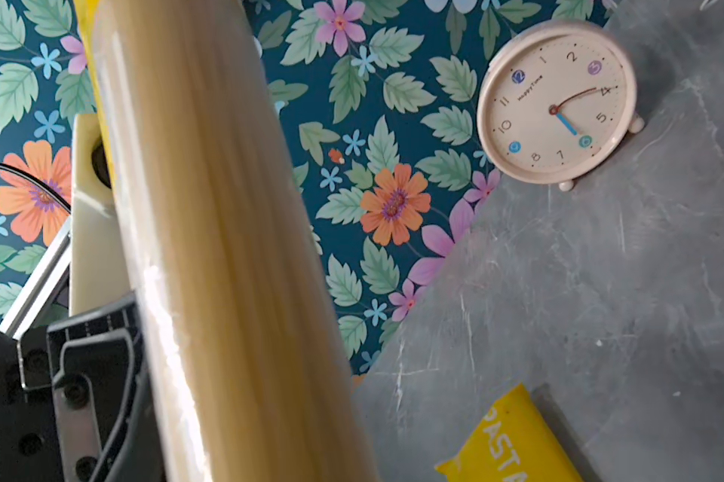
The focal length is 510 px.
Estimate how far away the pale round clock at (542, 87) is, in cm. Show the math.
Physical span ≈ 13.1 cm
Opposite edges: (507, 44), (603, 160)
Span in the image = √((603 − 507)² + (160 − 44)²) = 151 px
Distance from the camera = focal length × physical span ÷ span in the image = 510 × 13.1 ÷ 151 = 44.2 cm
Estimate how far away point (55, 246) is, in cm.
60.4
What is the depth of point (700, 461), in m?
0.24
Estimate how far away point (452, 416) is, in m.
0.44
